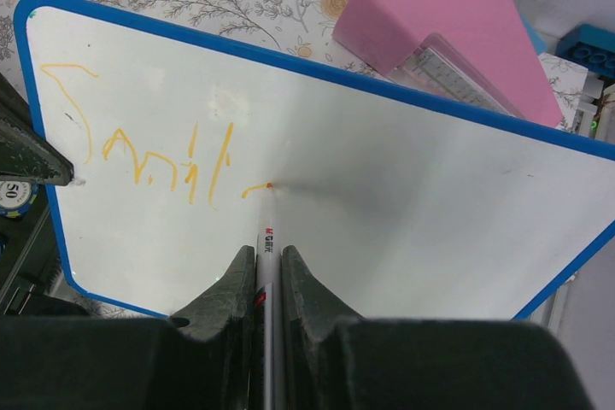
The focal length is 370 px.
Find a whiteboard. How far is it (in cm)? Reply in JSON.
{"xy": [452, 204], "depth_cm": 18.0}
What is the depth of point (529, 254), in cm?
19.0
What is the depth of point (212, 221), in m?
0.22
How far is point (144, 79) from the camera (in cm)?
16.8
